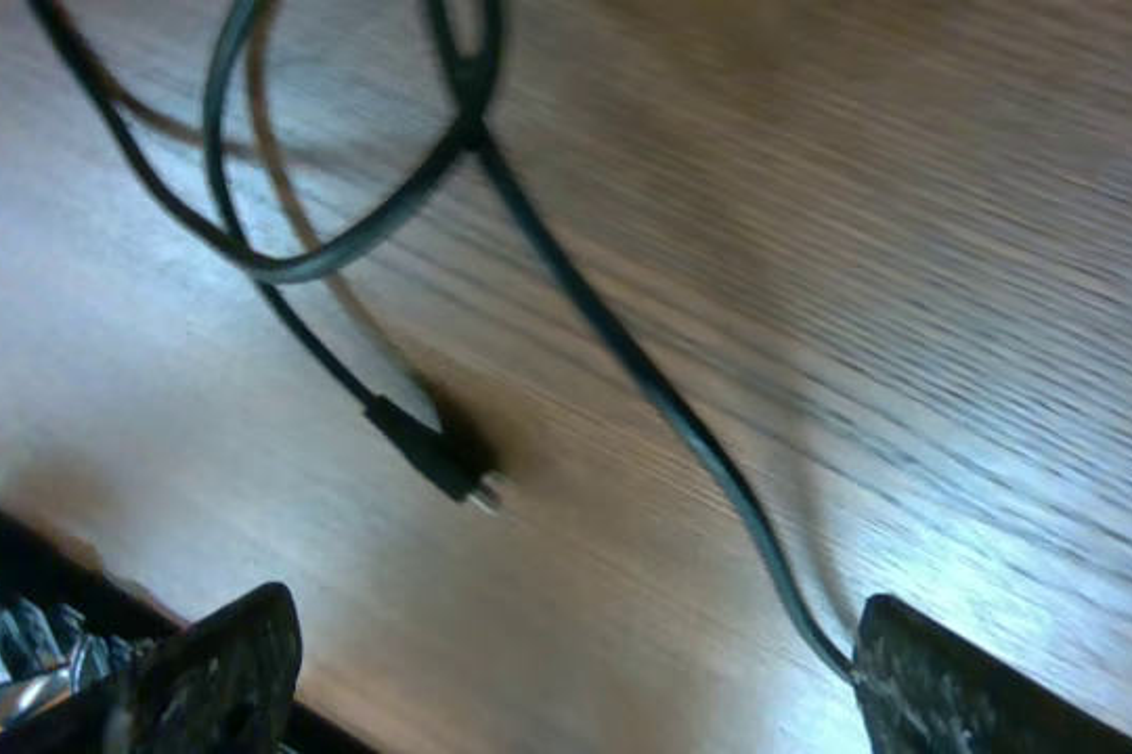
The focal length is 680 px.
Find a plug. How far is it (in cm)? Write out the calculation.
Location: (451, 461)
Endpoints: (378, 399), (500, 498)
Apparent size = sqrt((500 - 378)**2 + (498 - 399)**2) = 157 px
Real size ~ 5.4 cm
Distance = focal length * real size / apparent size = 680 * 5.4 / 157 = 23.4 cm
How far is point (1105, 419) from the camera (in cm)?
14.6
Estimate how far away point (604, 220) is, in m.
0.170
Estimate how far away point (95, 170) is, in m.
0.237
